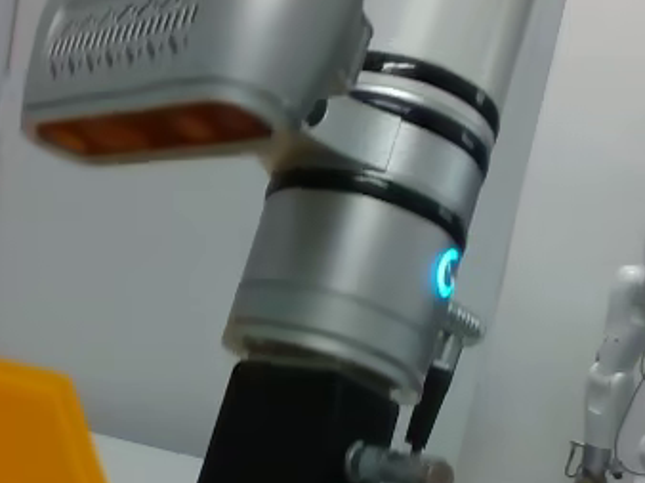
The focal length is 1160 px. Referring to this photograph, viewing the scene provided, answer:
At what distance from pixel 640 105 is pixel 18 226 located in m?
2.101

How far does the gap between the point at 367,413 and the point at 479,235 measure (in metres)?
0.567

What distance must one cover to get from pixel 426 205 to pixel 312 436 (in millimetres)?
73

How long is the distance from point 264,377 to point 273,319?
0.056 feet

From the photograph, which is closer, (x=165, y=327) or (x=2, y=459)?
(x=2, y=459)

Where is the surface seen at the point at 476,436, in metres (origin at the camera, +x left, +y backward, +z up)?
(-0.374, -2.856, -0.476)

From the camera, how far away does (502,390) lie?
9.321 ft

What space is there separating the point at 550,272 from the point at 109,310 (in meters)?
2.024

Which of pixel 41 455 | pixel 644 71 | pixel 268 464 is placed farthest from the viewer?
pixel 644 71

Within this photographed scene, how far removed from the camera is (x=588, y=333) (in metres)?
2.800

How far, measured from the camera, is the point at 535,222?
2.815 m

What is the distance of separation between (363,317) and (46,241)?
2.107ft

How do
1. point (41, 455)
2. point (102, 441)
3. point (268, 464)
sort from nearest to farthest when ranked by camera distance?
point (268, 464), point (41, 455), point (102, 441)

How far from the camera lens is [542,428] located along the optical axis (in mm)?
2822

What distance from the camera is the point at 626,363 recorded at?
2.464m

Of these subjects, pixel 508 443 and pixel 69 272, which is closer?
pixel 69 272

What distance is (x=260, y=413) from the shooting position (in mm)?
320

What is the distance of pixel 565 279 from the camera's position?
110.49 inches

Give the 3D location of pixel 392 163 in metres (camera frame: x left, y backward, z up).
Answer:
(-0.019, -0.328, 0.022)

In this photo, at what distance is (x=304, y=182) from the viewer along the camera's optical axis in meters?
0.332

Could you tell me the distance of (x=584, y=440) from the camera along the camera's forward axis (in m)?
2.571

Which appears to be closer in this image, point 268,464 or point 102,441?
point 268,464

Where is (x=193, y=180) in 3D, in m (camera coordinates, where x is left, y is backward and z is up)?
(0.099, -0.898, 0.047)
